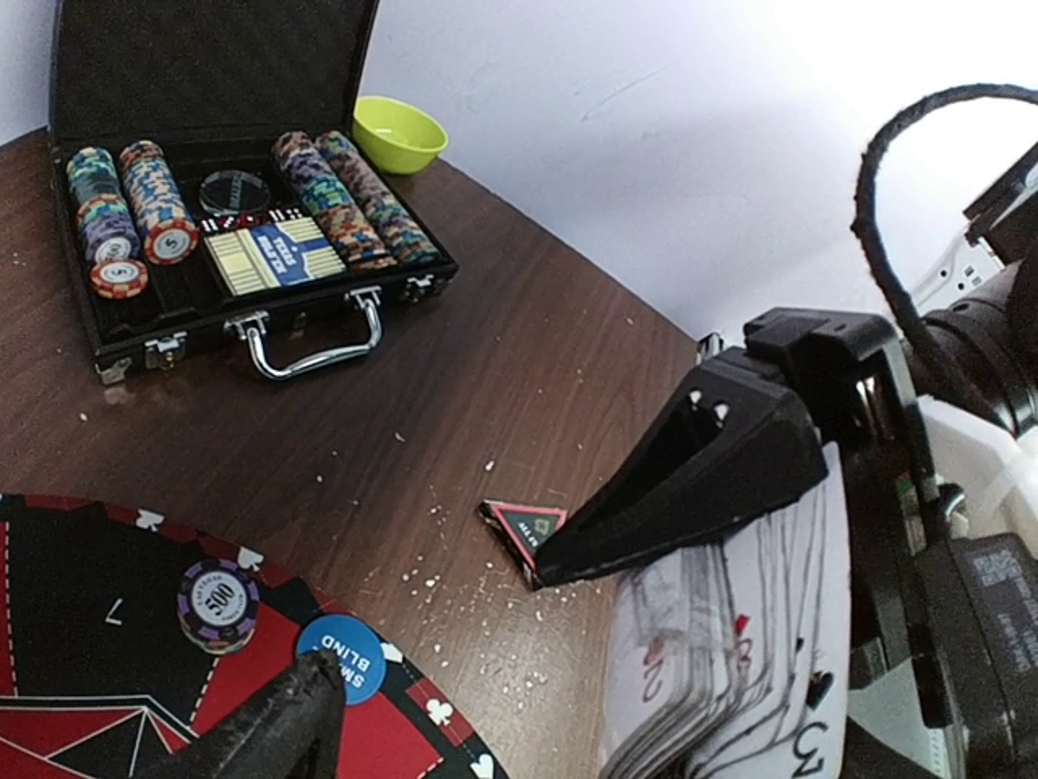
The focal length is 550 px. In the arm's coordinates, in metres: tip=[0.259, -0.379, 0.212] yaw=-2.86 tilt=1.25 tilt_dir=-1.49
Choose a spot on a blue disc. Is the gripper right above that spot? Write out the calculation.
Blue disc: pixel (341, 633)
Where the gripper would land: (338, 753)
Offset right in the picture ≈ -0.009 m
Offset up in the picture ≈ 0.062 m
Picture right, in the arm's axes = (cos(yaw), sin(yaw)) = (cos(-2.86), sin(-2.86)) = (-0.961, -0.278)
Picture up, in the arm's axes = (-sin(yaw), cos(yaw)) = (0.278, -0.961)
Move = offset right · picture right + offset up · picture up = -0.009 · (-0.961, -0.278) + 0.062 · (0.278, -0.961) = (0.026, -0.057) m
New position = tip + move = (0.259, -0.379) + (0.026, -0.057) = (0.285, -0.436) m
Length of the move = √(0.026² + (-0.057)²) = 0.063 m
Lined up (within 0.02 m)? 0.063 ≥ 0.02, so no
